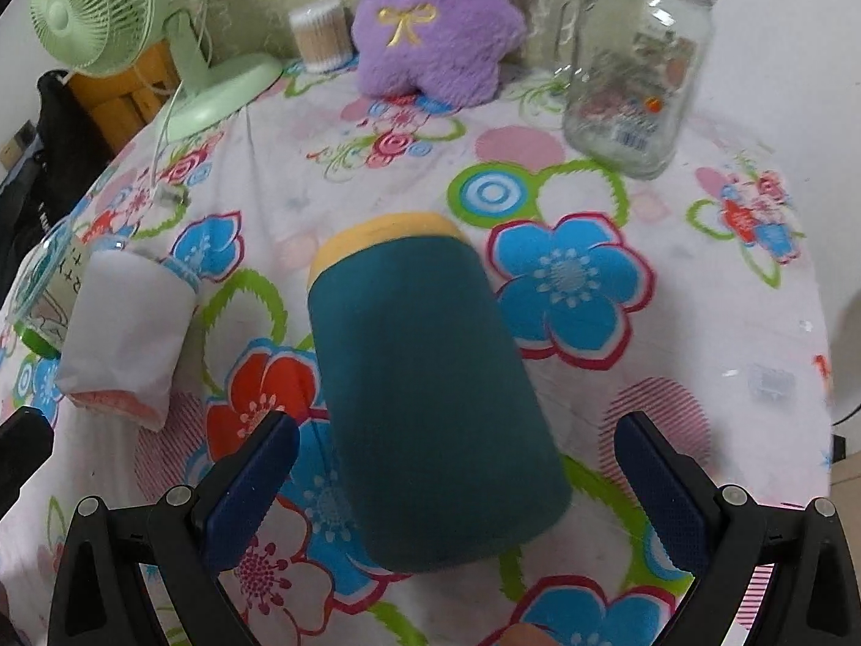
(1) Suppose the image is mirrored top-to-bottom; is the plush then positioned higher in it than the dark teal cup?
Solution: no
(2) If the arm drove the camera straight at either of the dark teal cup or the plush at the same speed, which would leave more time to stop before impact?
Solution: the plush
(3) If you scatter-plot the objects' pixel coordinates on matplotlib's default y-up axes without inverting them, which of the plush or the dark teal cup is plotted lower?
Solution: the plush
